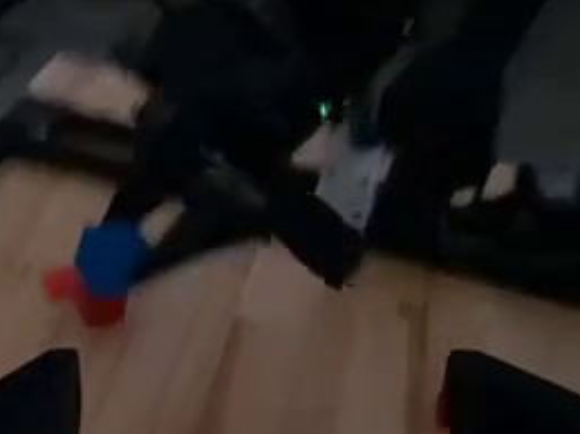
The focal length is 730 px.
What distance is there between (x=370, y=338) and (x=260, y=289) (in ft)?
0.307

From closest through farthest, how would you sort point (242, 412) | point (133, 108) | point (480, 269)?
1. point (242, 412)
2. point (480, 269)
3. point (133, 108)

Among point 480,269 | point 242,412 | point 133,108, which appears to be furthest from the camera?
point 133,108

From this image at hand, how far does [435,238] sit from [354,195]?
79 mm

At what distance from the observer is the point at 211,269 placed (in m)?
0.587

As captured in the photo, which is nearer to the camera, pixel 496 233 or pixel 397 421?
pixel 397 421

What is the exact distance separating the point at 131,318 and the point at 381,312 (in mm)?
198

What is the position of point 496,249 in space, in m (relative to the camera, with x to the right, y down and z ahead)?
(0.171, 0.029, 0.636)

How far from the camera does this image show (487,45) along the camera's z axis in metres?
0.544

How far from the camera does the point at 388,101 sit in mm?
568

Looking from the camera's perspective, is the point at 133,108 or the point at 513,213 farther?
the point at 133,108

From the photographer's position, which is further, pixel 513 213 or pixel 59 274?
pixel 513 213

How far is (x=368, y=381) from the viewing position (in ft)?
1.736

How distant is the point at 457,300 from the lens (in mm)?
612

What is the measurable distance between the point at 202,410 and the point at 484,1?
353 mm

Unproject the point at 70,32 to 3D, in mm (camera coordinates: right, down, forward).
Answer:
(-800, -669, 2598)

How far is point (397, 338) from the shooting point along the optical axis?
566 millimetres

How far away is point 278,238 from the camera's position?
1.153ft

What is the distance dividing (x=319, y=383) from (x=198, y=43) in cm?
27.4

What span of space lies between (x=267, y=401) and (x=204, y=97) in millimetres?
245

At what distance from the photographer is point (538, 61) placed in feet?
9.555

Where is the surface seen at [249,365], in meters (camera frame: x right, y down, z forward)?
(-0.030, 0.108, 0.519)

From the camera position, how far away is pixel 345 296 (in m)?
0.591
